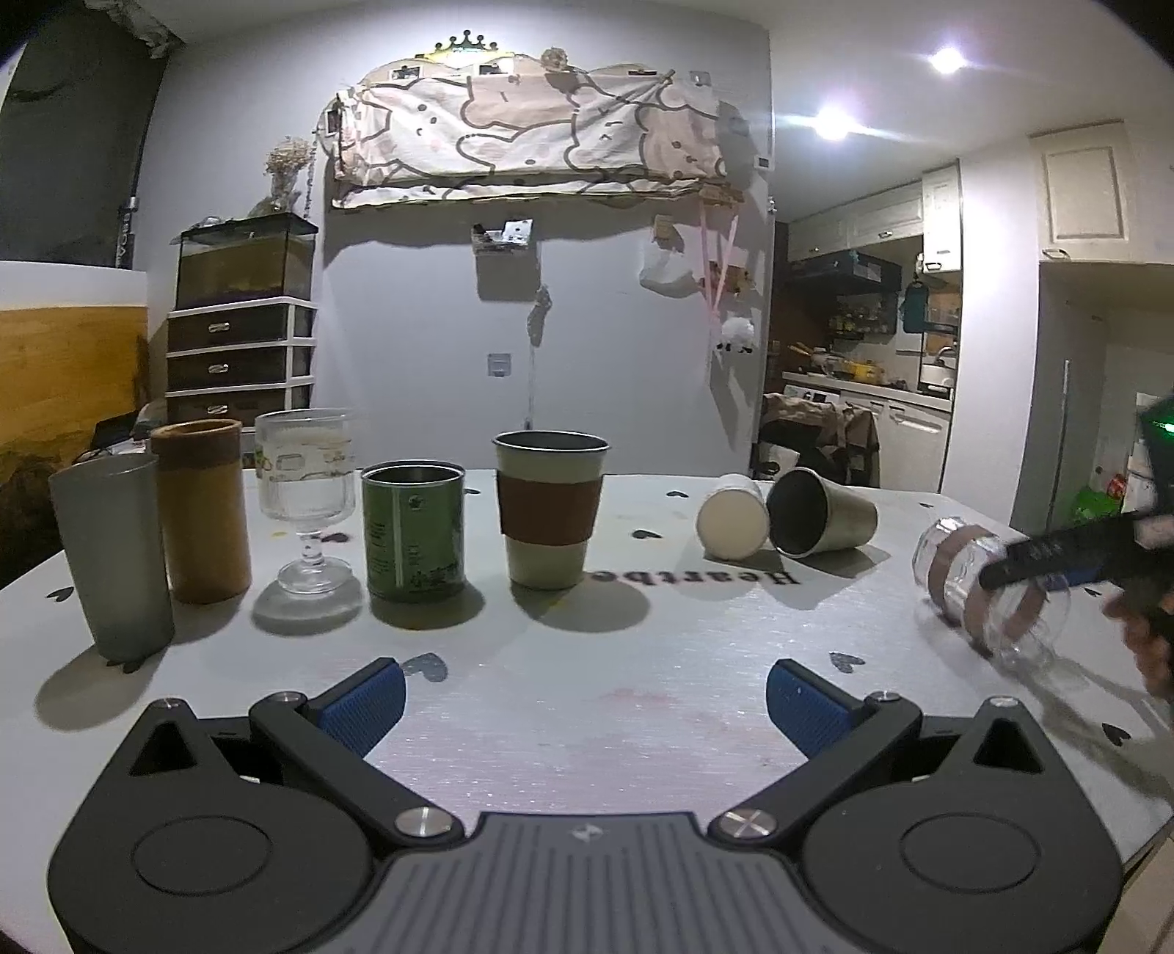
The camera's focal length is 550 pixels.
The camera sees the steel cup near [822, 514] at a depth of 48.8 centimeters.
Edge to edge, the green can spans 7.0 centimeters.
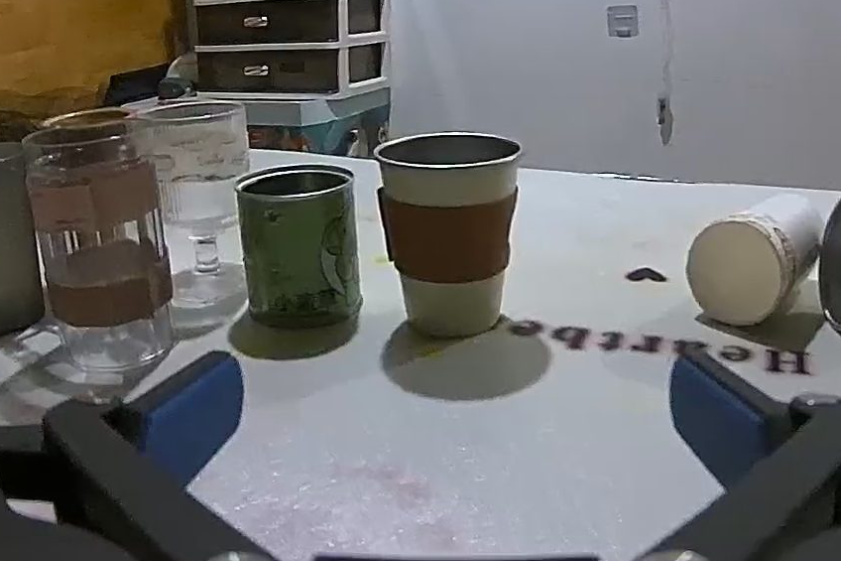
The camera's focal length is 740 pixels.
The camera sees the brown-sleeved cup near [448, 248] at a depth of 39.9 centimeters.
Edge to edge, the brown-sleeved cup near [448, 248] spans 7.1 centimeters.
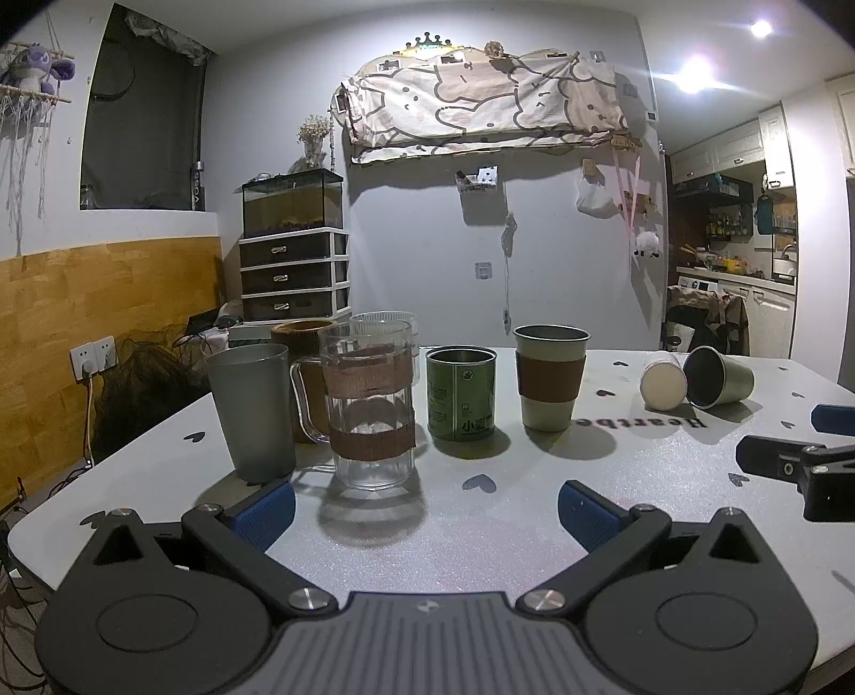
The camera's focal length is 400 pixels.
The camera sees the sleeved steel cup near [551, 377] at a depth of 39.5 centimeters.
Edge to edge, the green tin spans 7.1 centimeters.
